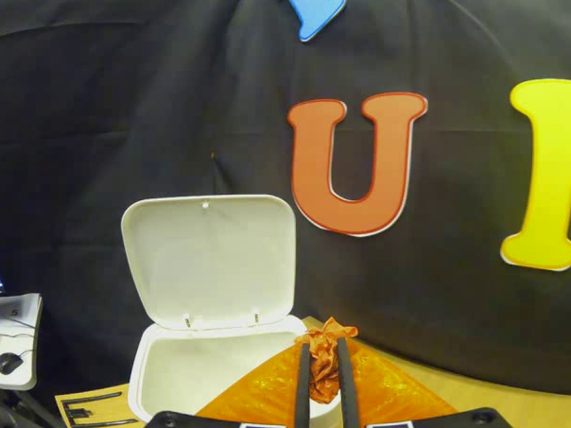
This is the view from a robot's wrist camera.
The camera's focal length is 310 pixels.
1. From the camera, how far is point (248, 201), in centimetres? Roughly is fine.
31
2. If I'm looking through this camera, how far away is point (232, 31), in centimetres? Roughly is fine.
84
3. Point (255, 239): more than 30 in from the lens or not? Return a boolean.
False
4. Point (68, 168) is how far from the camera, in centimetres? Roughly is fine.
79
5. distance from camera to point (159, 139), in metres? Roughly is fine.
0.85
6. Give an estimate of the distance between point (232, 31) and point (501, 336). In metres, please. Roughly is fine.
1.18
